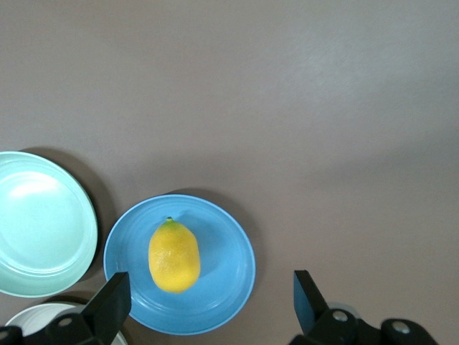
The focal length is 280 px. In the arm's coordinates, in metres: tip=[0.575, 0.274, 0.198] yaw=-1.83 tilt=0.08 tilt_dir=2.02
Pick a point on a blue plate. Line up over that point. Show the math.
Blue plate: at (196, 310)
Spot straight below the gripper: (230, 194)
Gap right in the picture ≈ -0.047 m
Gap up in the picture ≈ -0.158 m
Picture right, in the arm's axes = (cos(yaw), sin(yaw)) = (cos(-1.83), sin(-1.83)) = (-0.256, -0.967)
Picture up, in the arm's axes = (-sin(yaw), cos(yaw)) = (0.967, -0.256)
Move = gap right · picture right + gap up · picture up = -0.047 · (-0.256, -0.967) + (-0.158) · (0.967, -0.256) = (-0.141, 0.086) m
New position = tip + move = (0.575, 0.274) + (-0.141, 0.086) = (0.434, 0.360) m
Length of the move = √((-0.141)² + 0.086²) = 0.165 m
Already lined up (within 0.02 m)? 0.165 ≥ 0.02, so no
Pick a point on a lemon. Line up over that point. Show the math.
Lemon: at (174, 264)
Spot straight below the gripper: (230, 194)
Gap right in the picture ≈ -0.060 m
Gap up in the picture ≈ -0.063 m
Picture right, in the arm's axes = (cos(yaw), sin(yaw)) = (cos(-1.83), sin(-1.83)) = (-0.256, -0.967)
Picture up, in the arm's axes = (-sin(yaw), cos(yaw)) = (0.967, -0.256)
Move = gap right · picture right + gap up · picture up = -0.060 · (-0.256, -0.967) + (-0.063) · (0.967, -0.256) = (-0.046, 0.074) m
New position = tip + move = (0.575, 0.274) + (-0.046, 0.074) = (0.529, 0.348) m
Length of the move = √((-0.046)² + 0.074²) = 0.087 m
Already lined up (within 0.02 m)? 0.087 ≥ 0.02, so no
